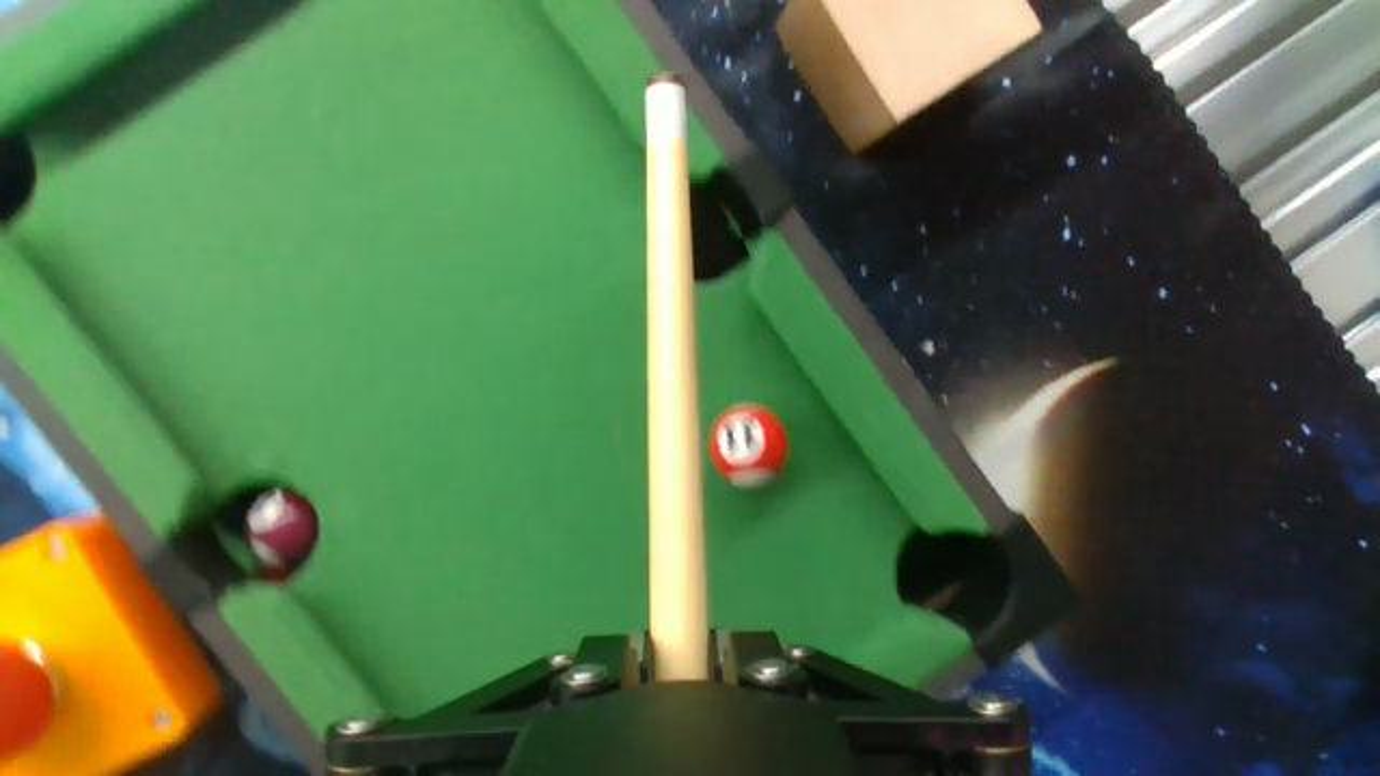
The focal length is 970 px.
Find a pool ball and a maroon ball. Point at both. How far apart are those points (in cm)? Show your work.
Pool ball: at (749, 445), depth ≈ 31.9 cm
Maroon ball: at (281, 520), depth ≈ 30.9 cm
Gap in the image plane ≈ 15.0 cm
Depth gap = 31.9 - 30.9 = 1.0 cm
Total distance = sqrt(gap in the image plane^2 + depth gap^2) = sqrt(15.0^2 + 1.0^2) = 15.0 cm
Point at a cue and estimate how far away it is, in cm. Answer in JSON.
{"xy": [678, 589], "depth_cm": 16.3}
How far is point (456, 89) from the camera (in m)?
0.31
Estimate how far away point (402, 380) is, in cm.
31.3
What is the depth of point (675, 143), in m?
0.20
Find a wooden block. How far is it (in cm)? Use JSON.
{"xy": [885, 52], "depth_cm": 31.7}
